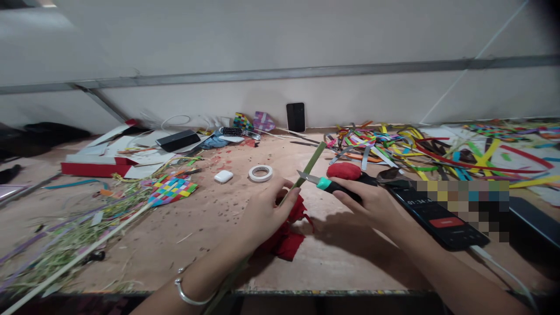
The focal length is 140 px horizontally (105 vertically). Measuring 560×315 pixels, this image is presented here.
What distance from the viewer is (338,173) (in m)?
0.361

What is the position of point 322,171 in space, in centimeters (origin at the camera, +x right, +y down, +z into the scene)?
(12.1, 5.6, 41.3)

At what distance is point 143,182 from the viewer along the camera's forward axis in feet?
1.303

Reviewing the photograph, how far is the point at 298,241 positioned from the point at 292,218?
5.0 cm

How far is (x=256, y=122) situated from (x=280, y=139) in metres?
0.147

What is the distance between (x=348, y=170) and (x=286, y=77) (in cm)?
44.7

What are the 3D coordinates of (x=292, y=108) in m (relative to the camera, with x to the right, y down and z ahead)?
(0.040, -0.254, 0.543)

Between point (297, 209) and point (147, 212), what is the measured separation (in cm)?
35.4

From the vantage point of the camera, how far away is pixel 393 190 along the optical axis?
333mm

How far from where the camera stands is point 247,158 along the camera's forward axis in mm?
480

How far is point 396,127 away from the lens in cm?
60.7

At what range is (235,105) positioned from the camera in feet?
1.888

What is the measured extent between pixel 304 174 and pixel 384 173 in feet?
0.982

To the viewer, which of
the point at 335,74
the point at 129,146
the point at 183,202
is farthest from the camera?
the point at 129,146

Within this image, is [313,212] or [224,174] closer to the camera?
[313,212]

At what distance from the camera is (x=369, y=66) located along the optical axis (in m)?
0.440

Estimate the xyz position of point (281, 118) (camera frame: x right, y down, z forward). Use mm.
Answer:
(-3, -221, 598)

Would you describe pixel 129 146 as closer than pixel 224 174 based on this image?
No

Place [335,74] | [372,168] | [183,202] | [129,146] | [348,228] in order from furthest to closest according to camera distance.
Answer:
[129,146], [335,74], [372,168], [183,202], [348,228]

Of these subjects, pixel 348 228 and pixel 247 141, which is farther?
pixel 247 141

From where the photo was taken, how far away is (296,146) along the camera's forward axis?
20.70 inches

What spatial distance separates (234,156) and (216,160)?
0.062 m

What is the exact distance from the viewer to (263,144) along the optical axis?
54.5cm
